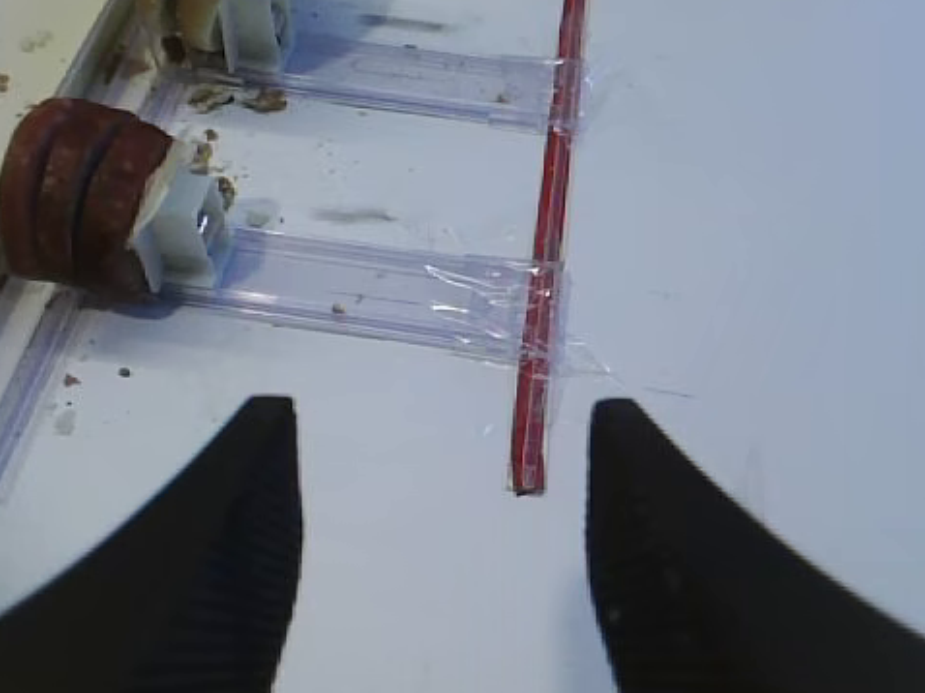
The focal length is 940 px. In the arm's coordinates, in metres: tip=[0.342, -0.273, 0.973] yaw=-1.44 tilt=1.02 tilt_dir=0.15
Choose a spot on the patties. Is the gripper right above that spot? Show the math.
Patties: pixel (80, 196)
Going straight down, the gripper lands at: (448, 681)
Gap right in the picture ≈ -0.114 m
Gap up in the picture ≈ 0.125 m
Picture right, in the arm's axes = (cos(yaw), sin(yaw)) = (cos(-1.44), sin(-1.44)) = (0.130, -0.991)
Picture up, in the arm's axes = (-sin(yaw), cos(yaw)) = (0.991, 0.130)
Move = gap right × picture right + gap up × picture up = -0.114 × (0.130, -0.991) + 0.125 × (0.991, 0.130) = (0.109, 0.129) m
New position = tip + move = (0.342, -0.273) + (0.109, 0.129) = (0.451, -0.144) m
Length of the move = √(0.109² + 0.129²) = 0.169 m
Lined up (within 0.02 m)? 0.169 ≥ 0.02, so no
